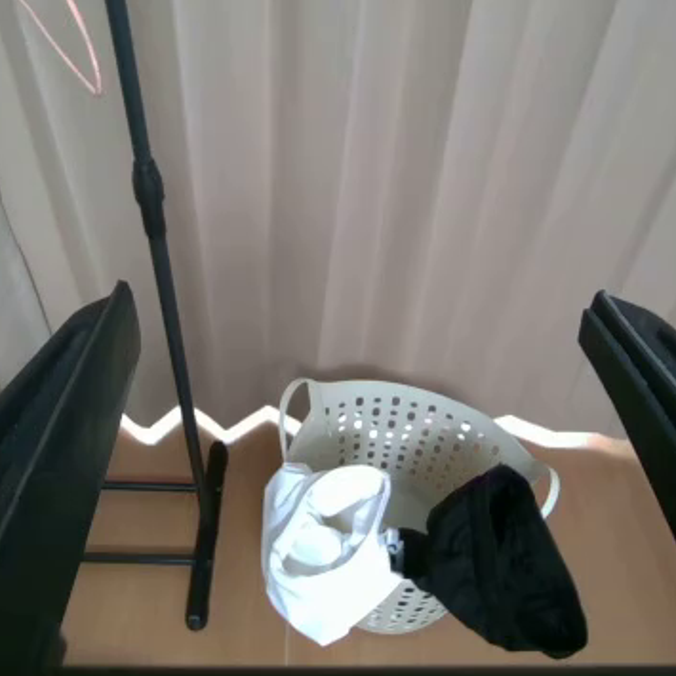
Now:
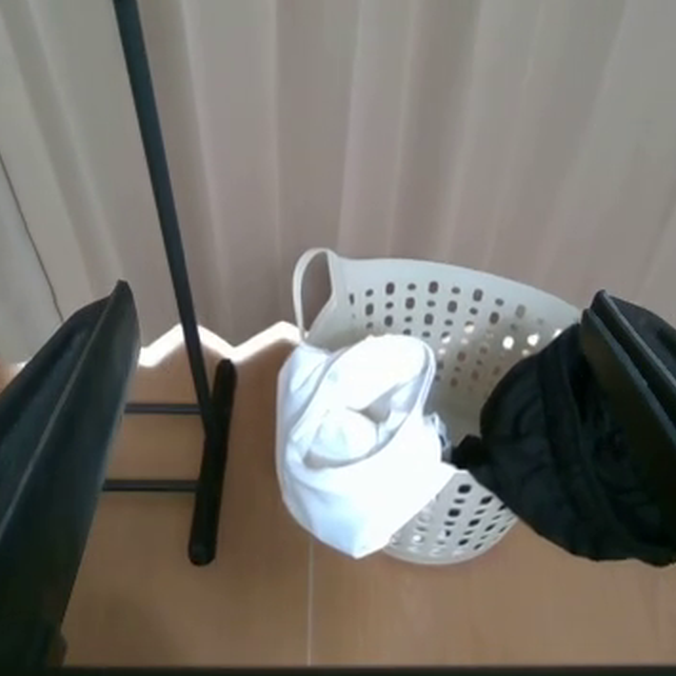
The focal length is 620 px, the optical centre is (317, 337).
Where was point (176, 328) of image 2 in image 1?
[174, 408]
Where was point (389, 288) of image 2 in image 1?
[358, 401]
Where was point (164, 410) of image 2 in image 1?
[164, 488]
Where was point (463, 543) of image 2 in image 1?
[411, 621]
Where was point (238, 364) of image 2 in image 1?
[229, 445]
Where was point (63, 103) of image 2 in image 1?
[93, 253]
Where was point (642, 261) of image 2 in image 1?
[573, 372]
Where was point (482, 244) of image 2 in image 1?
[439, 357]
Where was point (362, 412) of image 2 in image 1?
[332, 522]
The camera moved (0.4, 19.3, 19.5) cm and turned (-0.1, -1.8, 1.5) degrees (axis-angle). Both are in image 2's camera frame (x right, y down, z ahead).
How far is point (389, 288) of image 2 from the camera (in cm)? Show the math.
Same point in image 1: (358, 401)
Lens distortion: small
Without the rotation = (358, 401) rotated by (0.1, 1.8, -1.5) degrees = (379, 399)
Shift in y = 399 − 288 = 111 px
Pixels from centre = 399 − 337 = 62 px
Depth = (focal length × move down − pixels from centre × move ahead) ÷ shift = (620 × 19.3 − 62 × 19.5) ÷ 111 = (11966 − 1209) ÷ 111 = 10757 ÷ 111 = 96.9 cm
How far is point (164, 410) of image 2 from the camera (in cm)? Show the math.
Same point in image 1: (164, 488)
Lens distortion: small
Without the rotation = (164, 488) rotated by (0.1, 1.8, -1.5) degrees = (189, 489)
Shift in y = 489 − 410 = 79 px
Pixels from centre = 489 − 337 = 152 px
Depth = (focal length × move down − pixels from centre × move ahead) ÷ shift = (620 × 19.3 − 152 × 19.5) ÷ 79 = (11966 − 2964) ÷ 79 = 9002 ÷ 79 = 113.9 cm
